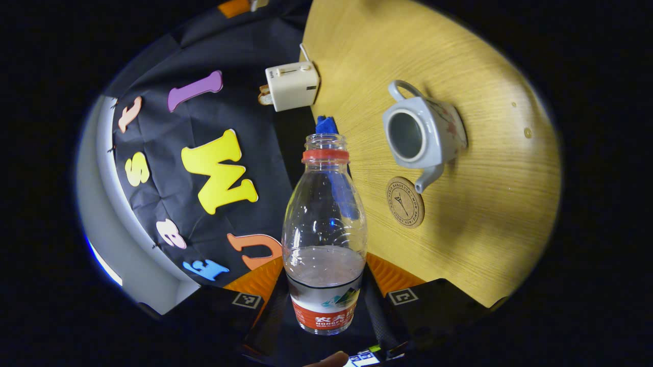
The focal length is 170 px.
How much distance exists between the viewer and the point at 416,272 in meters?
0.266

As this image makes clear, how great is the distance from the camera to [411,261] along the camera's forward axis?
0.917 ft

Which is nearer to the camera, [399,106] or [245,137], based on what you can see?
[399,106]

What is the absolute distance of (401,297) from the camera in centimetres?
6.2

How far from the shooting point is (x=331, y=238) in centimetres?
8.7

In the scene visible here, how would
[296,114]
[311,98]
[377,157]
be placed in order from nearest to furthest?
[377,157], [311,98], [296,114]

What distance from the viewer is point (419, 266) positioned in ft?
0.827

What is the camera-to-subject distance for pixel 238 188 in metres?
0.605

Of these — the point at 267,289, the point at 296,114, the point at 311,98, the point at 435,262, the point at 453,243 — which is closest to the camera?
the point at 267,289

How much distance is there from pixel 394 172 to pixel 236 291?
28.7cm

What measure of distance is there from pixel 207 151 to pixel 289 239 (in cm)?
68.7

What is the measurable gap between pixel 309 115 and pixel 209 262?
105.2 cm

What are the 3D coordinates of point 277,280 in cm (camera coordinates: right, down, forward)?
(-3.4, 7.3, 9.2)

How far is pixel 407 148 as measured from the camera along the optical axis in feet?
0.432

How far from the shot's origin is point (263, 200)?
0.637 metres

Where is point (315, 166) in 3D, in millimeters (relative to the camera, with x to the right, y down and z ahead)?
(-7, -14, 98)

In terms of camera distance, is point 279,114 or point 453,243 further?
point 279,114

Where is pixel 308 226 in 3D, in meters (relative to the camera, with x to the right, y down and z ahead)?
(-0.010, 0.026, 0.089)

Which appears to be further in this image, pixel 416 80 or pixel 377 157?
pixel 377 157

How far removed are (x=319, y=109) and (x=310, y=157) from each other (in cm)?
55.3

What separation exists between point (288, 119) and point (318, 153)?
1.960 feet

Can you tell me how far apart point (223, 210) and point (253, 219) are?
5.87 inches

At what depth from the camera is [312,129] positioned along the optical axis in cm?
64.3
